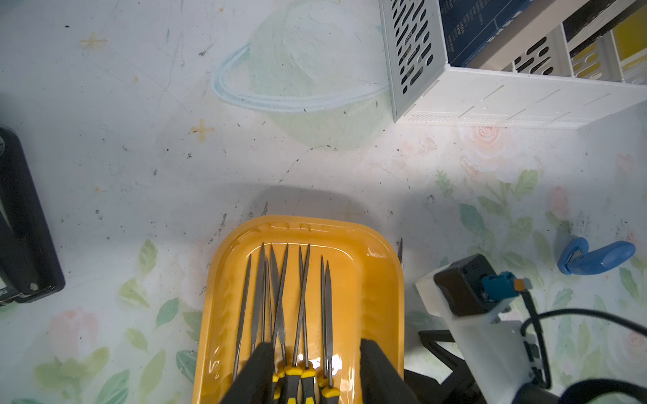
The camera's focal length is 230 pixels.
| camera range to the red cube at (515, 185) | can't see any red cube |
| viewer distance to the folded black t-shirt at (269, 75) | not in this picture |
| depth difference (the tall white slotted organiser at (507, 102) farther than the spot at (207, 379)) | 3.2 inches |
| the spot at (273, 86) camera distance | 10.8 inches |
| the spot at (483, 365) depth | 6.4 inches |
